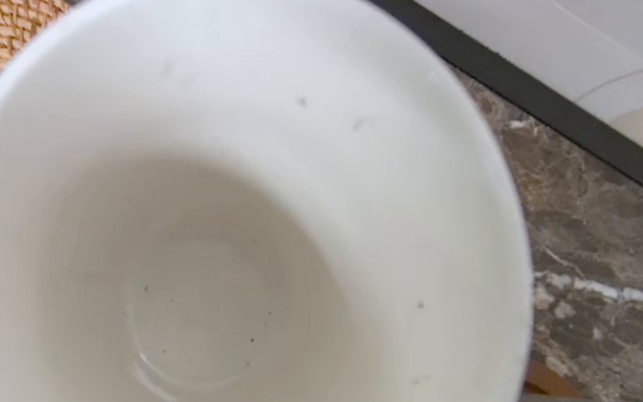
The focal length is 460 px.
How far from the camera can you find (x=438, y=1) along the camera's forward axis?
0.293m

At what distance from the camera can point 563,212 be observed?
267mm

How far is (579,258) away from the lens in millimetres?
264

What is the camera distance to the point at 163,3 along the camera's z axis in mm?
63

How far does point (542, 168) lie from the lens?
0.270 meters

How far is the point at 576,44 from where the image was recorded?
0.291 m
